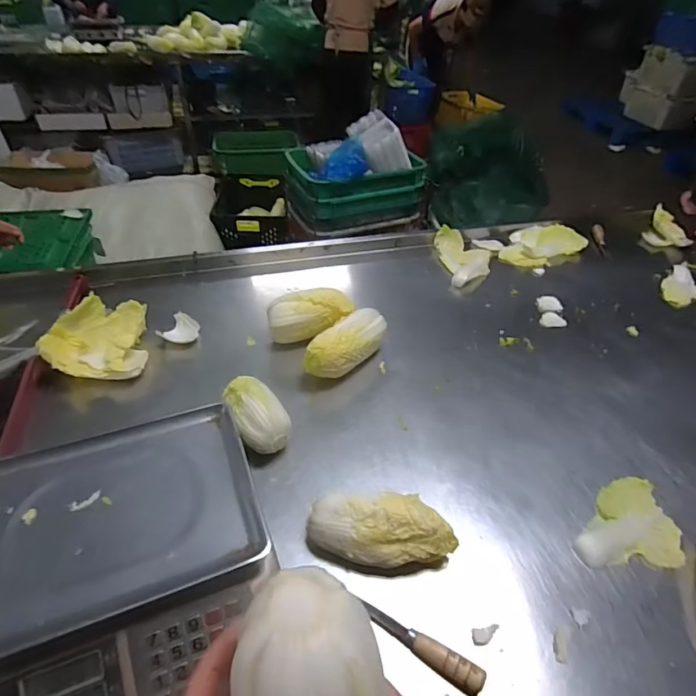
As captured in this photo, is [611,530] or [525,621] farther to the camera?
[611,530]

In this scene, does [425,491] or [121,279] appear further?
[121,279]

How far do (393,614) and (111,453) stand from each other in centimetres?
42.0

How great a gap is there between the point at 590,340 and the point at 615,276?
29.1 centimetres

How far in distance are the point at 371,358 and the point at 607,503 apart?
45.4 centimetres

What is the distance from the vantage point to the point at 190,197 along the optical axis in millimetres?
2260

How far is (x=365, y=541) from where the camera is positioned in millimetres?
573

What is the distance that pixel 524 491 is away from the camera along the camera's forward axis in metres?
0.69

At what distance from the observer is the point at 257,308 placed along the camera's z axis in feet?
3.18

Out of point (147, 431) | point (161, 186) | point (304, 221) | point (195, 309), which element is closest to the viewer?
point (147, 431)

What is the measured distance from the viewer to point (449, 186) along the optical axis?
2355 mm

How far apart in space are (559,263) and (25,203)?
7.499 ft

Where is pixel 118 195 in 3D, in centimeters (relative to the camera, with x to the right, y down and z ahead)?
(-111.4, -74.2, 217.7)

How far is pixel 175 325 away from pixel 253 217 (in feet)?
5.95

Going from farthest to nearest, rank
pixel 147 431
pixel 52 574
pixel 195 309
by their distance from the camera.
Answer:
pixel 195 309
pixel 147 431
pixel 52 574

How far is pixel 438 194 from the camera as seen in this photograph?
237.9 centimetres

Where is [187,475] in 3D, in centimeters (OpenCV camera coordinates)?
(-20.7, 16.5, 57.8)

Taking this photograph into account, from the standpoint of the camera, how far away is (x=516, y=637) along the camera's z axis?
1.783 feet

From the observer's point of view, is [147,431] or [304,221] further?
[304,221]

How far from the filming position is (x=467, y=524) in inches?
25.51

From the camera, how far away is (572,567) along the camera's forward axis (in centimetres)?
60.5

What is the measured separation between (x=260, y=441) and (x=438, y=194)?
205.0 centimetres

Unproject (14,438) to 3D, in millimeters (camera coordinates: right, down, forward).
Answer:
(-509, 138, 683)
